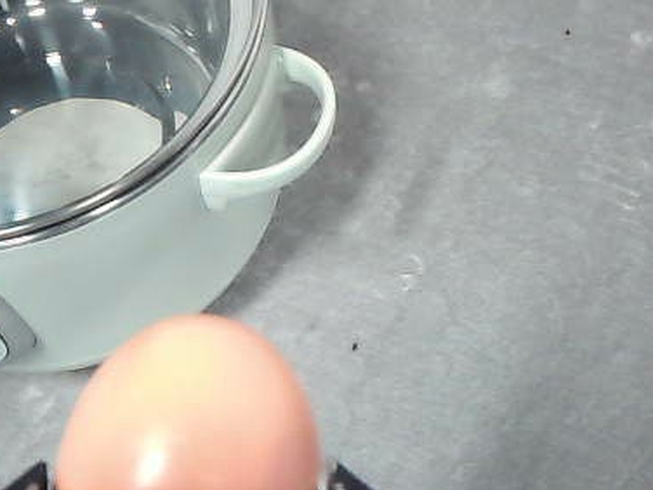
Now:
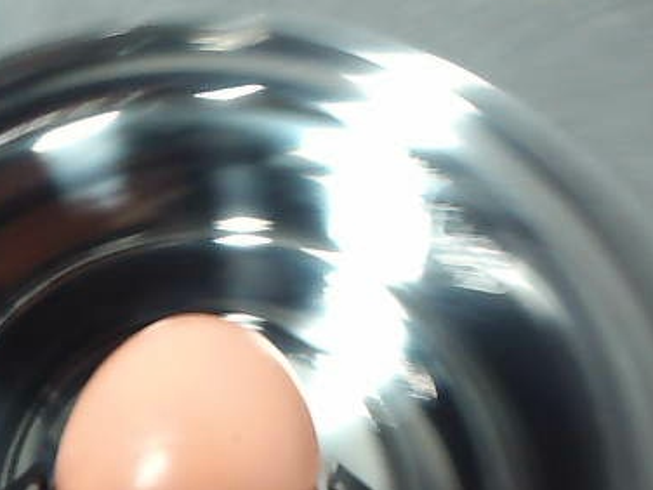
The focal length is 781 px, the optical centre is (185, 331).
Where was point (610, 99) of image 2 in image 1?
out of view
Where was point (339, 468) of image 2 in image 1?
on the gripper
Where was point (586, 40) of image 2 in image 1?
out of view
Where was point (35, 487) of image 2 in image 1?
on the gripper
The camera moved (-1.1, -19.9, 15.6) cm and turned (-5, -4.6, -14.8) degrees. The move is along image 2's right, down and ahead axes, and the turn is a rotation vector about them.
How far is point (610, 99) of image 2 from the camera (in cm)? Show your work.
Same point in image 1: out of view, so can't triangulate
Estimated depth ≈ 35.1 cm
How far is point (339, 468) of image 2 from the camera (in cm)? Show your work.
Same point in image 1: it moves with the camera, so can't triangulate
Estimated depth ≈ 12.7 cm
